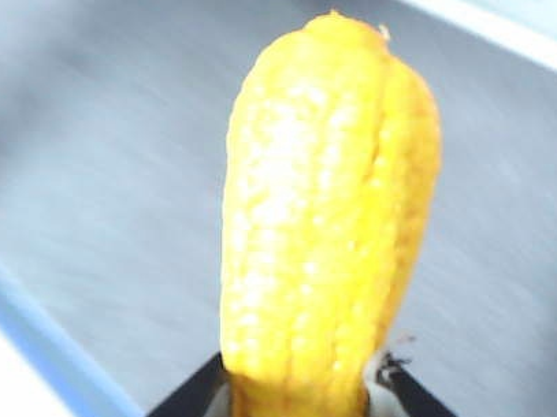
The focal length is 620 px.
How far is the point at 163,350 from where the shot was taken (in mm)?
349

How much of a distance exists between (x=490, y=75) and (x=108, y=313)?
25.4 cm

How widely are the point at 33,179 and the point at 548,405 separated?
34.2 centimetres

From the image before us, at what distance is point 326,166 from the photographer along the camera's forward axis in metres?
0.10

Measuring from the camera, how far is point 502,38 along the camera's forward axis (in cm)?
29.6

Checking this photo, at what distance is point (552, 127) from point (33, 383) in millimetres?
330

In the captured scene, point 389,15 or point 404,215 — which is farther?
point 389,15

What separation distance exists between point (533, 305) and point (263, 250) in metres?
0.22

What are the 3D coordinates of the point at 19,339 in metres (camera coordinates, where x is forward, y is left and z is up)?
(0.395, 0.164, -0.084)

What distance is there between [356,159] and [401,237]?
0.67 inches

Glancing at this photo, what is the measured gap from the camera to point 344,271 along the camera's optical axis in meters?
0.11

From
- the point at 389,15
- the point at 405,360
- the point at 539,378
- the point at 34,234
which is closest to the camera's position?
the point at 539,378

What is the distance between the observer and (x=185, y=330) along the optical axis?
13.68 inches

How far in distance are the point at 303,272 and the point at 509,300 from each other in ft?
0.69

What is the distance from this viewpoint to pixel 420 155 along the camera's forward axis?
0.349ft

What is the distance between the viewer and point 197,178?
374mm

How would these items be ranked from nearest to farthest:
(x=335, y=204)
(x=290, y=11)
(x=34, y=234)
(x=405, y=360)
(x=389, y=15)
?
1. (x=335, y=204)
2. (x=405, y=360)
3. (x=389, y=15)
4. (x=290, y=11)
5. (x=34, y=234)

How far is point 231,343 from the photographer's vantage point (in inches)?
4.56

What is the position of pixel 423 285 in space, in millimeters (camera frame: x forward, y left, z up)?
(305, -73, -38)

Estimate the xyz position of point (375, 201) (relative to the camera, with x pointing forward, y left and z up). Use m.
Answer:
(0.104, -0.017, 0.001)

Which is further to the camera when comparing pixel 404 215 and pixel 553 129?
pixel 553 129

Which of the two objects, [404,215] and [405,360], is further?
[405,360]

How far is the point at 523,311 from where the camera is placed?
0.930 ft
